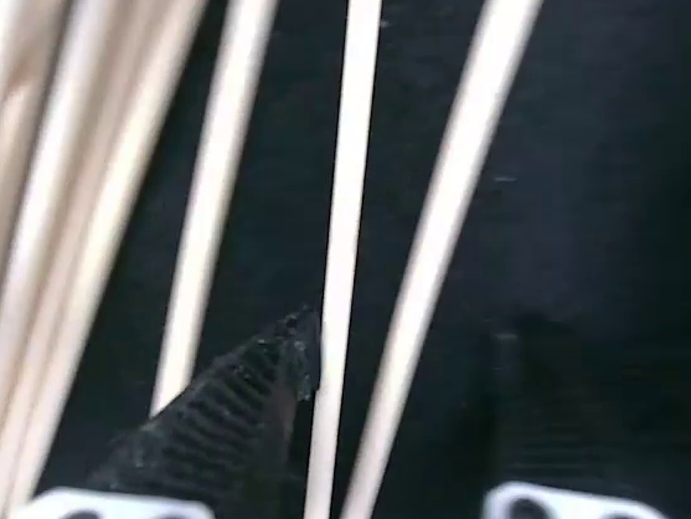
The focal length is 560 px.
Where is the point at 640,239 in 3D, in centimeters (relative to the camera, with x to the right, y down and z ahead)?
(6.0, -0.4, 11.4)

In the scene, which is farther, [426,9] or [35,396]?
[35,396]

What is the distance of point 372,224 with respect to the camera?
0.391 feet

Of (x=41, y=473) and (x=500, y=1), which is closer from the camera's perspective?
(x=500, y=1)

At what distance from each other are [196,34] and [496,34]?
0.059 metres

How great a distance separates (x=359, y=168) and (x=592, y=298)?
5.7 centimetres

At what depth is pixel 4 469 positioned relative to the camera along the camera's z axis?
5.81 inches

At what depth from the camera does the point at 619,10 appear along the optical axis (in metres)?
0.102

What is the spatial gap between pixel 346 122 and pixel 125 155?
47mm

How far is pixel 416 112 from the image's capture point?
11.2 cm

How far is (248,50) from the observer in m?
0.112

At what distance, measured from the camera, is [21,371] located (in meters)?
0.139

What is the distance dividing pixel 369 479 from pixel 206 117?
9.2cm

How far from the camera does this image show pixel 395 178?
11.6 centimetres

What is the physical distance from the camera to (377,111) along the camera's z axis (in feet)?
0.368

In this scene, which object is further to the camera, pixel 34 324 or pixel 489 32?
pixel 34 324

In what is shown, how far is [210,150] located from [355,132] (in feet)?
0.102

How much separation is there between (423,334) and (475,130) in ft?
0.148

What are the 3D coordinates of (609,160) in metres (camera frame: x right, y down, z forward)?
(0.052, -0.019, 0.110)

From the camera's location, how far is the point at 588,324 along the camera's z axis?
0.120 metres

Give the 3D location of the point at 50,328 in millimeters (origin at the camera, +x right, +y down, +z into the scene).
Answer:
(-70, 16, 136)
